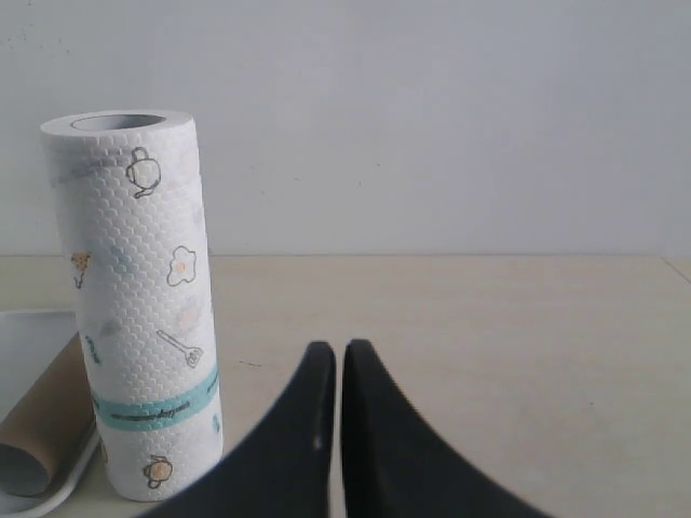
**Question:** If I want the jaws centered on the paper towel roll located at (123, 167) vertically in the wrist view, how far up or down do I go?
**Answer:** 0.8 centimetres up

**Question:** Operator here: in the gripper camera, should I jog up or down to aim at the cardboard tube located at (44, 431)?
[A] up [B] down
**Answer:** B

**Question:** How far apart sideways are the gripper tips and the paper towel roll located at (123, 167), and in what direction?
[A] 11.3 centimetres to the left [B] 11.3 centimetres to the right
**Answer:** A

**Question:** Could you tell me how far to the left or right the cardboard tube located at (44, 431) is from the fingers?
[A] 20.4 centimetres to the left [B] 20.4 centimetres to the right
**Answer:** A

